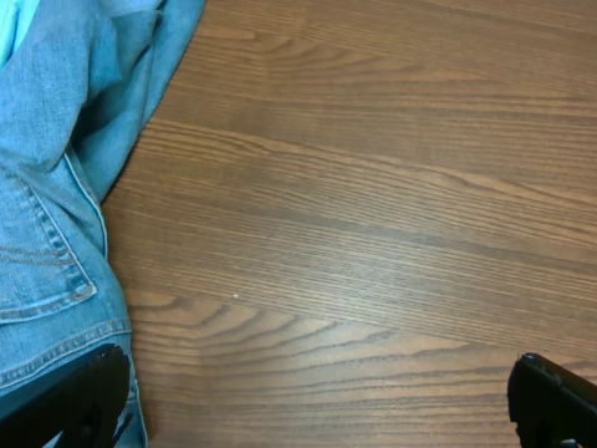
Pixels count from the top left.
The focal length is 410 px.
| end effector tip to the cloth at column 24, row 306 distance | 0.284m |
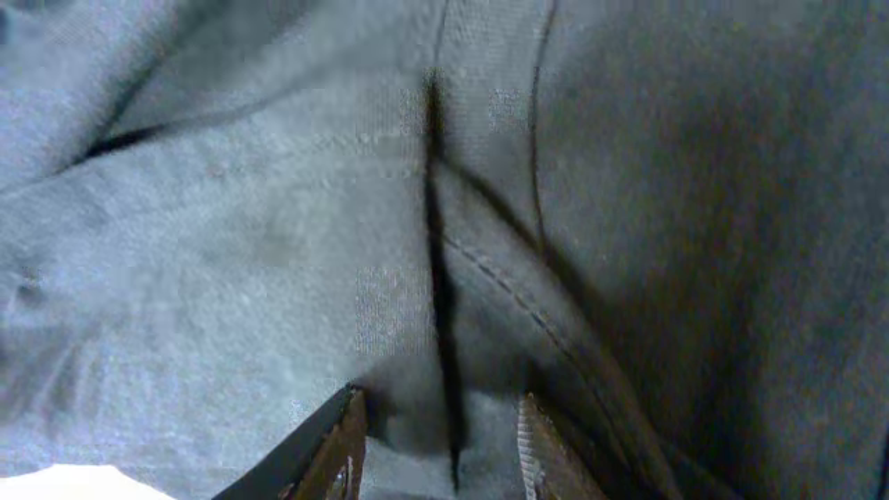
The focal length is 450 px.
| end effector tip to the cloth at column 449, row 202 distance | 0.044m |
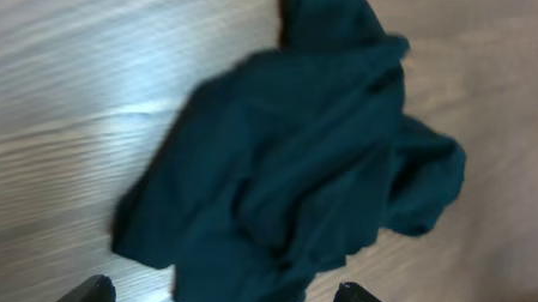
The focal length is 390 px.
| end effector tip to the cloth at column 295, row 164 distance | 0.263m |
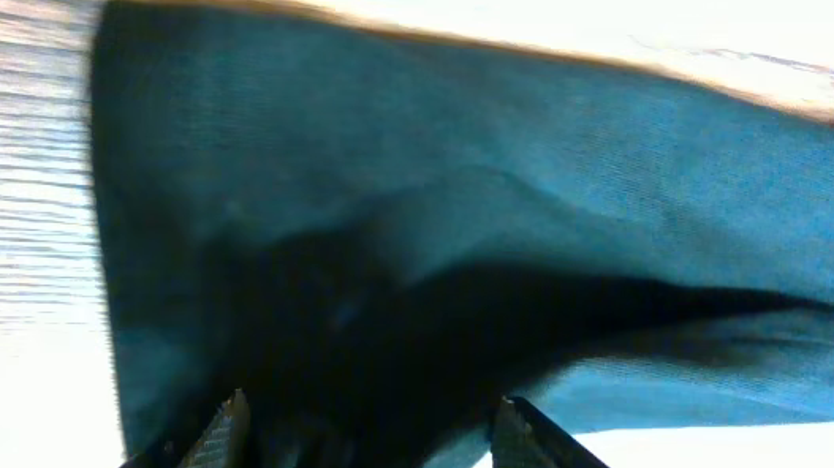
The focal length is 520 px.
| end effector tip to the cloth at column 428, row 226 distance | 0.055m |
